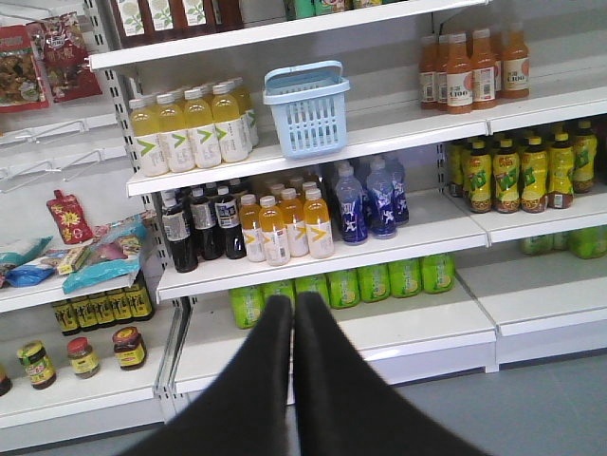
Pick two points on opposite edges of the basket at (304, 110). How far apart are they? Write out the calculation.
Actual span ≈ 16.1 cm
Endpoints: (274, 116), (345, 104)
Span in the image = √((345 - 274)² + (116 - 104)²) = 72 px
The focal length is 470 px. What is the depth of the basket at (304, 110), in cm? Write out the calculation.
Distance = focal length · actual span / span in the image = 470 · 16.1 / 72 = 105.1 cm
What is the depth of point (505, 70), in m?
1.289
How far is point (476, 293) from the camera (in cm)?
141.2
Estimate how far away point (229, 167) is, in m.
1.129
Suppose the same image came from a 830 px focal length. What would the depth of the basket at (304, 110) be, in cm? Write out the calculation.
Distance = focal length · actual span / span in the image = 830 · 16.1 / 72 = 185.6 cm
